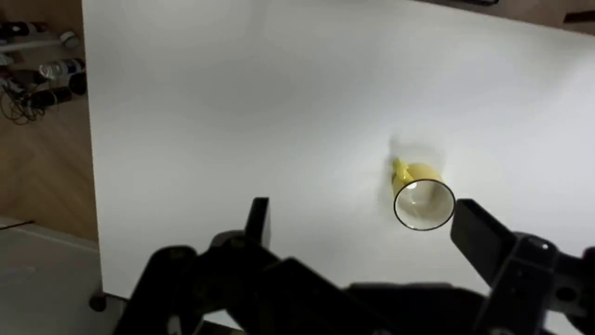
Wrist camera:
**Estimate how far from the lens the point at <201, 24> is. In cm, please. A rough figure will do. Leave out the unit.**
56

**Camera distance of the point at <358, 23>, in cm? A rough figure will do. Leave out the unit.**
53

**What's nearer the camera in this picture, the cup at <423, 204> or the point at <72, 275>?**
cup at <423, 204>

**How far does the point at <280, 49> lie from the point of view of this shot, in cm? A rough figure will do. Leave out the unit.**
56

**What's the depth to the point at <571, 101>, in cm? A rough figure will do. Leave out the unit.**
52

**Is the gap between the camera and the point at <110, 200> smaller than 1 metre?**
Yes

